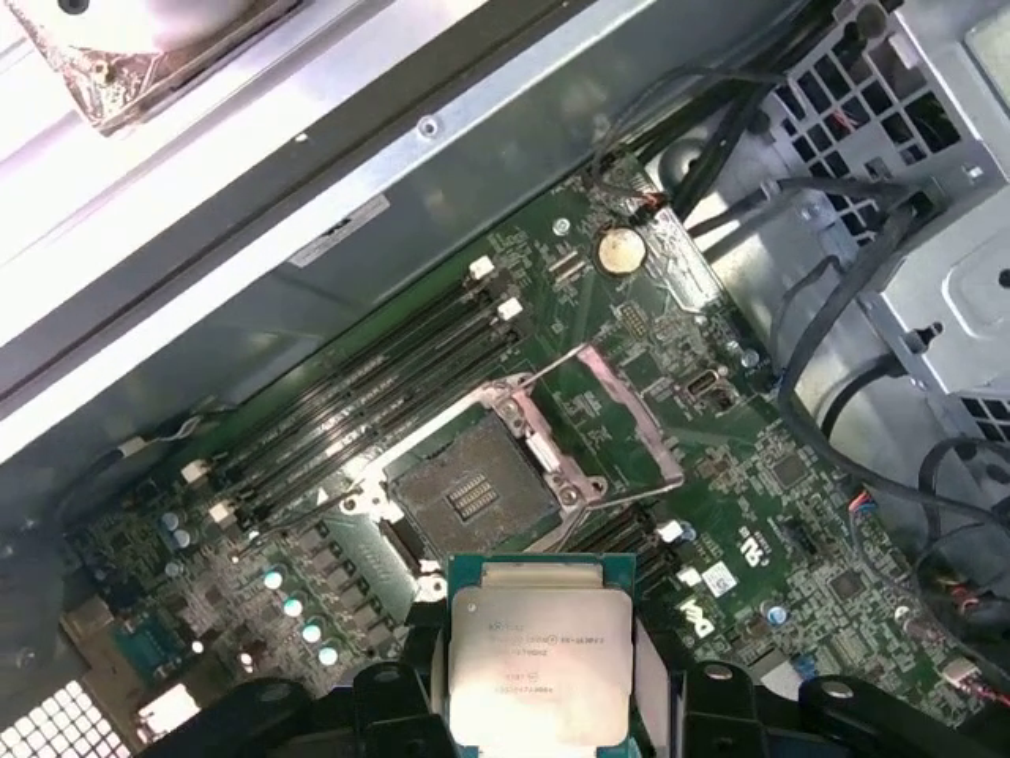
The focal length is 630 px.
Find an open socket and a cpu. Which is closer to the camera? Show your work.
Open socket: at (475, 495), depth ≈ 27.7 cm
Cpu: at (540, 645), depth ≈ 14.2 cm
Comparison: 14.2 < 27.7
Closer: cpu
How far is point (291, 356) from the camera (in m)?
0.27
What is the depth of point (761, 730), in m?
0.09
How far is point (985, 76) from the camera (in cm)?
19.4
